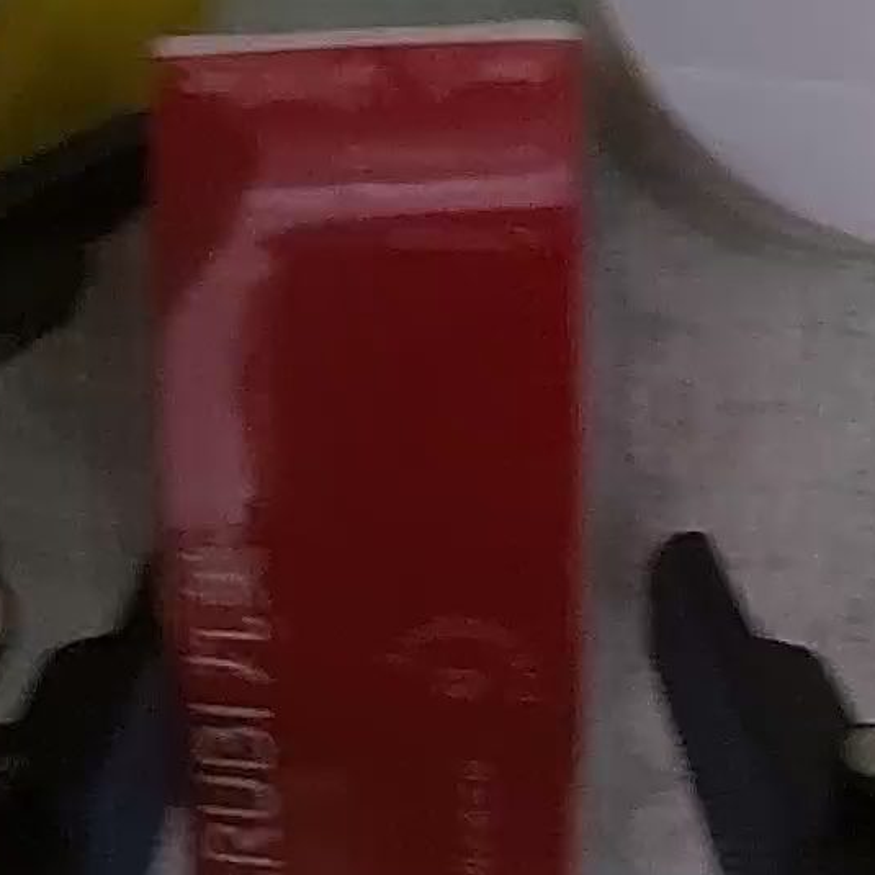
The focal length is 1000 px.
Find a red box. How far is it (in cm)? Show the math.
Position in the image: (376, 496)
Endpoints: (158, 520), (582, 523)
Size in pixels = √((582 - 158)² + (523 - 520)²) = 424 px
Actual size ≈ 3.8 cm
Distance from the camera = focal length × actual size / size in pixels = 1000 × 3.8 / 424 = 9.0 cm
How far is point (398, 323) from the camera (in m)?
0.087
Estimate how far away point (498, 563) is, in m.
0.086
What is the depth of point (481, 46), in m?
0.087
